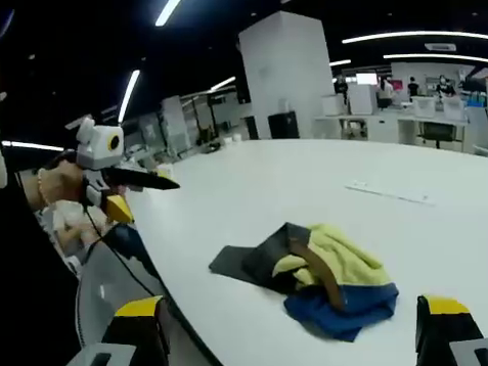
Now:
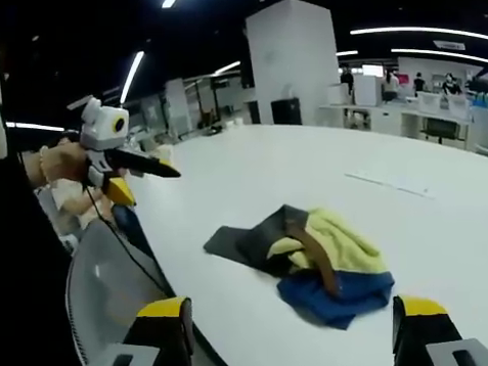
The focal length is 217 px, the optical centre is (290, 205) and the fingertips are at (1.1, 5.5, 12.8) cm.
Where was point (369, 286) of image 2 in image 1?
[374, 299]
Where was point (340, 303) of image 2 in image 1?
[345, 316]
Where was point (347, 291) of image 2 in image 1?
[352, 305]
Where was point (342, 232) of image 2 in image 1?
[344, 247]
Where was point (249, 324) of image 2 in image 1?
[257, 340]
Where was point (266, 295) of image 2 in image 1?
[273, 312]
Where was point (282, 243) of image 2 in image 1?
[286, 261]
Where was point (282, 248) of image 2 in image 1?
[287, 266]
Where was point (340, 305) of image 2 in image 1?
[345, 318]
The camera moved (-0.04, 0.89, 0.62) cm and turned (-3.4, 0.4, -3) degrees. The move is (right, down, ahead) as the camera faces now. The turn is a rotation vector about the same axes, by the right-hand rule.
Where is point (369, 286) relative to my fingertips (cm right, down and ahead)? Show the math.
In image 1: (374, 299)
Lens distortion: too large to triangulate
Depth ≈ 27.6 cm
Right of the camera ≈ 11.2 cm
Down from the camera ≈ 11.5 cm
Offset = (right, down, depth) - fingertips = (11.2, 11.5, 27.6) - (1.1, 5.5, 12.8) = (10.1, 6.0, 14.8) cm
Would the fingertips close on that exact spot? no
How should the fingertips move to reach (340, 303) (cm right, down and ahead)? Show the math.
In image 1: (345, 316)
Lens distortion: too large to triangulate
Depth ≈ 27.3 cm
Right of the camera ≈ 6.9 cm
Down from the camera ≈ 13.6 cm
Offset = (right, down, depth) - fingertips = (6.9, 13.6, 27.3) - (1.1, 5.5, 12.8) = (5.8, 8.1, 14.5) cm
Would the fingertips close on that exact spot? no
